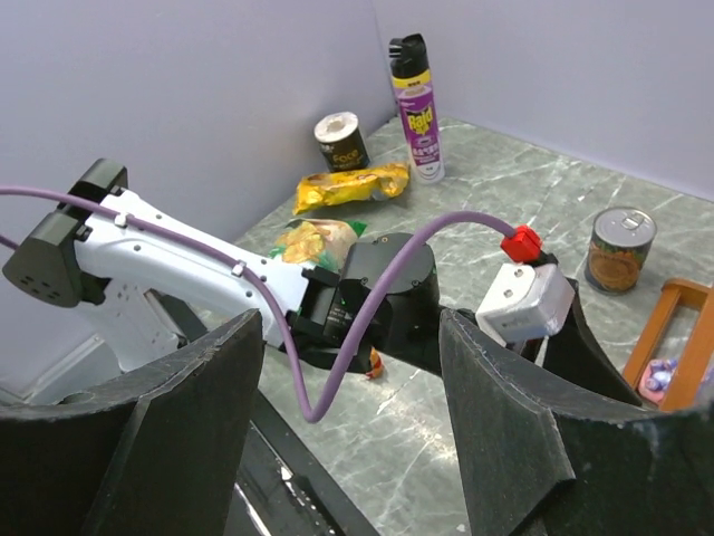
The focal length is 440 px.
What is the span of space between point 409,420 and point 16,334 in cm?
69.9

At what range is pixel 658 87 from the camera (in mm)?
646

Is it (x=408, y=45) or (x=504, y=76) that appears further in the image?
(x=504, y=76)

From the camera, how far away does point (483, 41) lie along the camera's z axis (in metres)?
0.817

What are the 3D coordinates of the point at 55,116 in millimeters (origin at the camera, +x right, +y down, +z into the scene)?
(-466, -224, 650)

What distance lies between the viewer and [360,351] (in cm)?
35.4

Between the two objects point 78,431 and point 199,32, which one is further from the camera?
point 199,32

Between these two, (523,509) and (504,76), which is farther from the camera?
(504,76)

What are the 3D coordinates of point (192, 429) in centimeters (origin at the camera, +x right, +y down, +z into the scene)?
(-3.6, 3.4, 9.0)

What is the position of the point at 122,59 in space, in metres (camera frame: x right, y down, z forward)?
(-0.380, -0.322, 0.676)

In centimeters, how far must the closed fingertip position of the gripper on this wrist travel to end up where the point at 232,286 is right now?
22.0

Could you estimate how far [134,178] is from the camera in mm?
767

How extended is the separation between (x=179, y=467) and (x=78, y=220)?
31.0 centimetres

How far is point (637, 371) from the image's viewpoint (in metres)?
0.533

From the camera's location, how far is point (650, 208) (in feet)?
2.350

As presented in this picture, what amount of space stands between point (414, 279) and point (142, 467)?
233mm

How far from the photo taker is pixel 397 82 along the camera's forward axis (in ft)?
2.418

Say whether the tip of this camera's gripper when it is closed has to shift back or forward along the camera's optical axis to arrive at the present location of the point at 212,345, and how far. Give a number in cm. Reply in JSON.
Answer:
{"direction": "back", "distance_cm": 4.3}

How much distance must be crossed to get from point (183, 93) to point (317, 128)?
28.1 centimetres

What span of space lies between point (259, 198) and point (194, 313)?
286 millimetres

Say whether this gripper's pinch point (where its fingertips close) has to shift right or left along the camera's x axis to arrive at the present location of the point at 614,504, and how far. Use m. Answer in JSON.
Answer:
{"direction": "right", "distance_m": 0.033}

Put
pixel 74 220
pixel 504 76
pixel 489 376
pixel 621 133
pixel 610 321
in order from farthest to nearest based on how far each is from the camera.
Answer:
pixel 504 76 > pixel 621 133 > pixel 610 321 > pixel 74 220 > pixel 489 376

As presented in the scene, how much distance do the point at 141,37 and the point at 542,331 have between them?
2.422 ft

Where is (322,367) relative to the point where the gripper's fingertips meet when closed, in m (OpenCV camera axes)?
(-0.031, 0.068, 0.223)

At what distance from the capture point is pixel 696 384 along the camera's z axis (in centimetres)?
38.8

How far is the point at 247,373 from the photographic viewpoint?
0.128 meters

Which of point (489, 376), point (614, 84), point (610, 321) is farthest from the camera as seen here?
point (614, 84)
